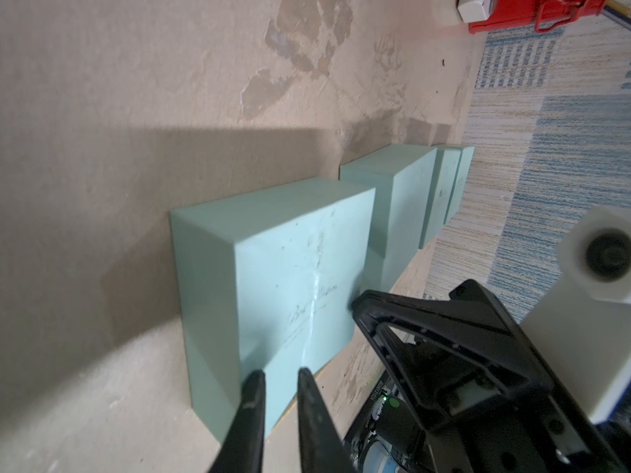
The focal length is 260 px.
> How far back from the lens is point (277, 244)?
8.6cm
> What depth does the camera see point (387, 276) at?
19.4cm
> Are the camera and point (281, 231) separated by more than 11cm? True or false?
false
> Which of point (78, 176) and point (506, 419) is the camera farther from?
point (506, 419)
